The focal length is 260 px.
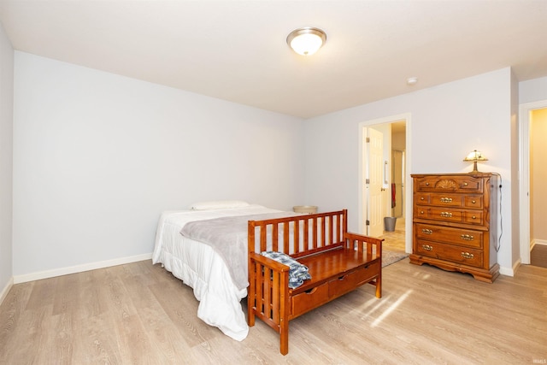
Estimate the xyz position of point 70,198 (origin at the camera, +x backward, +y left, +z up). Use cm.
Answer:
(-294, 231, -18)

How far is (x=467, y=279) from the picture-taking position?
2852 mm

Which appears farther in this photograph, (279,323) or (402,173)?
(402,173)

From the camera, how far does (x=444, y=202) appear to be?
3.07m

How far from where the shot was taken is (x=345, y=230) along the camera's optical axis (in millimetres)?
2787

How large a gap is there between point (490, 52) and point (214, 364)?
364 cm

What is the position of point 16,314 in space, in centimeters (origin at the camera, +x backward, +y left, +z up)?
(-208, 207, -106)

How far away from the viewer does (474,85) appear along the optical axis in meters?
3.18

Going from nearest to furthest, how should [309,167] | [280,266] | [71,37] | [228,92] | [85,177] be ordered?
[280,266] < [71,37] < [85,177] < [228,92] < [309,167]

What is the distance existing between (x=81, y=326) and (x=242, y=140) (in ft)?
10.5

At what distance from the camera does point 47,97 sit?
9.20 feet

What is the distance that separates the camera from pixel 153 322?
2.00 metres

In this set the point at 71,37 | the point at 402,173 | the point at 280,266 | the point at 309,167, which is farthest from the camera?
the point at 402,173

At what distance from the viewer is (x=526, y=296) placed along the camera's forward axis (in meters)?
2.42

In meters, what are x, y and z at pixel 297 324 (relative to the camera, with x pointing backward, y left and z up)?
(-1.98, -0.18, -1.09)

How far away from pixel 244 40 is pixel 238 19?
0.31m

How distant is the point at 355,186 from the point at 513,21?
2.84 meters

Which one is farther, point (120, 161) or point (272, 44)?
point (120, 161)

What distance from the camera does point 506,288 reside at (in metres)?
2.60

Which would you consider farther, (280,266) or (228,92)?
(228,92)

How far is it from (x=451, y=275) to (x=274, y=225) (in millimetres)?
2281

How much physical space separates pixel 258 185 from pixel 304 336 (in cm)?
304

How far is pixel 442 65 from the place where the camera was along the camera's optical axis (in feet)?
9.44
